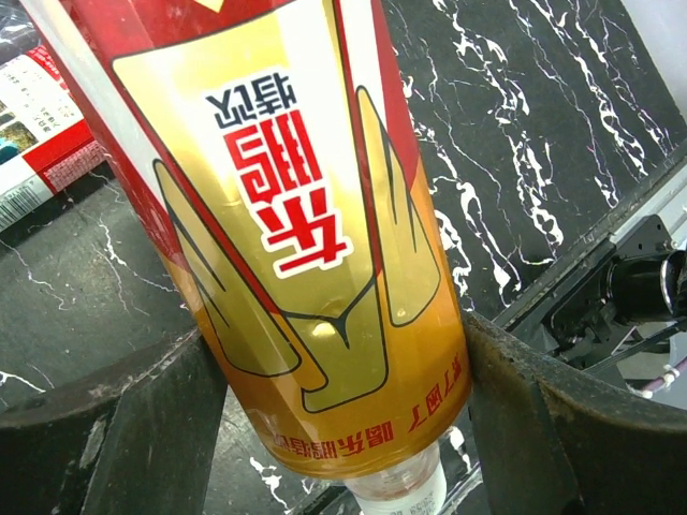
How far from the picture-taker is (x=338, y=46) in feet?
0.262

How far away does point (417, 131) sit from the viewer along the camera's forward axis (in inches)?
15.02

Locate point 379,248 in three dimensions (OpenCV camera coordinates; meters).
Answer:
(0.007, -0.002, 0.093)

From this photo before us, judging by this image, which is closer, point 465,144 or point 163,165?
point 163,165

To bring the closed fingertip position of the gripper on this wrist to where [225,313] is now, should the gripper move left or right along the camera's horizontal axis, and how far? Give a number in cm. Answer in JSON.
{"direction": "left", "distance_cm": 2.5}

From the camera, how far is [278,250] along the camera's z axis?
0.287ft

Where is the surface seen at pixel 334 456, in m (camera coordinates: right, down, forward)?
(-0.002, 0.047, 0.108)

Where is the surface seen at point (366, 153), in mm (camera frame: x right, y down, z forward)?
(4, -19, 87)

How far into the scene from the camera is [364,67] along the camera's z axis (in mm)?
84

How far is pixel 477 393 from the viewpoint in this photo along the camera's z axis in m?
0.124

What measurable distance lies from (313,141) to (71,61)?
42 mm

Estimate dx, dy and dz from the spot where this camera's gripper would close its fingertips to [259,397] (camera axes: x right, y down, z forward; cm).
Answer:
(-2.0, 1.2, -4.3)

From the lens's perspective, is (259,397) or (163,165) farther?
(259,397)

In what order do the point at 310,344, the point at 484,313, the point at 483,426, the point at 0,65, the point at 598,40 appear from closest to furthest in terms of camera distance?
the point at 310,344, the point at 483,426, the point at 0,65, the point at 484,313, the point at 598,40

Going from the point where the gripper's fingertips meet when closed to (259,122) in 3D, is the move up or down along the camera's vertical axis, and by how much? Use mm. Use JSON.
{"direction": "up", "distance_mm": 43}

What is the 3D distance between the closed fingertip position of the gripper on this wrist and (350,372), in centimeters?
5.0

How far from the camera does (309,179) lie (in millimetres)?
84

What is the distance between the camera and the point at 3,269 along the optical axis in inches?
10.21

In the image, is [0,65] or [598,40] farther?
[598,40]

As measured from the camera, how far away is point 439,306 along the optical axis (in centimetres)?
10.7

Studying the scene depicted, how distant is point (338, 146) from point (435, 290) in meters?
0.041

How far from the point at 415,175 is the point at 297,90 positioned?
0.106ft

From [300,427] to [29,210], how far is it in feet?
0.709

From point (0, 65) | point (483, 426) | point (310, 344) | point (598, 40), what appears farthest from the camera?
point (598, 40)

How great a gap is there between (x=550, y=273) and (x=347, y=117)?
1.267ft

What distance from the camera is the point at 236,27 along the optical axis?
7.3 cm

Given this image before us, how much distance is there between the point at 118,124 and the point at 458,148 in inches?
13.87
